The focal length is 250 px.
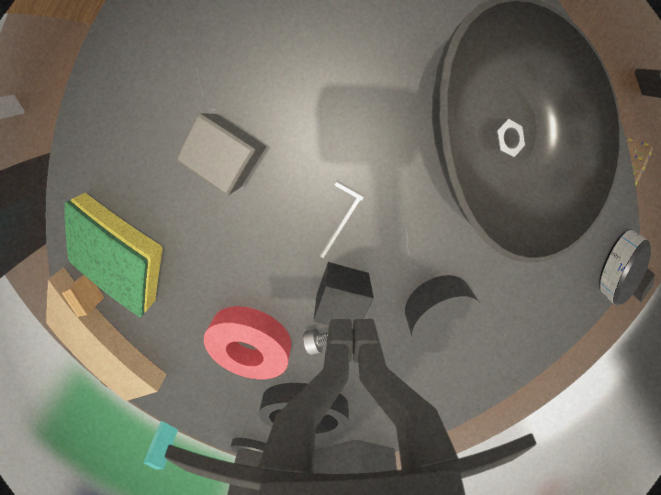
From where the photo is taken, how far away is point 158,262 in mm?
158

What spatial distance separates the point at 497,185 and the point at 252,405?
1.100 feet

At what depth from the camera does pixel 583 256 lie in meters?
0.151

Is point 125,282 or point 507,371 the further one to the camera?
point 507,371

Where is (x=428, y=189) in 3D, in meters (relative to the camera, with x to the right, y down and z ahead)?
(0.057, -0.034, 0.135)

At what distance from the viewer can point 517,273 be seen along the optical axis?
160 mm

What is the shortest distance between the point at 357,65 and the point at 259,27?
0.059 metres

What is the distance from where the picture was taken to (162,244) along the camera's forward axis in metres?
0.157

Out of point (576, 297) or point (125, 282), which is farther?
point (576, 297)

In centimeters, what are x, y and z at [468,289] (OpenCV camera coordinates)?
(9.4, 2.8, 15.0)

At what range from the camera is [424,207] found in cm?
14.0

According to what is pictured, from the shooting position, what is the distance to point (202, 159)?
0.108 meters

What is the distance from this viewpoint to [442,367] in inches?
8.32

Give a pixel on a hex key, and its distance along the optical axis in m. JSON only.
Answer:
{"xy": [345, 217], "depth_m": 0.142}

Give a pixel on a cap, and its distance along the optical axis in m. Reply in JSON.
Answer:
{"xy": [442, 313], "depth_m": 0.146}

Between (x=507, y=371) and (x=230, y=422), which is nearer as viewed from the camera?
(x=507, y=371)

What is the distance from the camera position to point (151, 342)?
8.43 inches

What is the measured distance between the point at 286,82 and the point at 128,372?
0.336 m

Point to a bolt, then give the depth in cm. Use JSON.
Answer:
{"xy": [314, 341], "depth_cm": 17.2}

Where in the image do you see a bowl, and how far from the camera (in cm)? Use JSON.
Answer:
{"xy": [558, 140], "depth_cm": 10.3}

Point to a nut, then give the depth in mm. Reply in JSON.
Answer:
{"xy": [513, 137], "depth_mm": 109}

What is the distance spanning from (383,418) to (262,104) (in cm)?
34.8

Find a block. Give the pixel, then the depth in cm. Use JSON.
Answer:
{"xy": [342, 294], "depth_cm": 13.6}
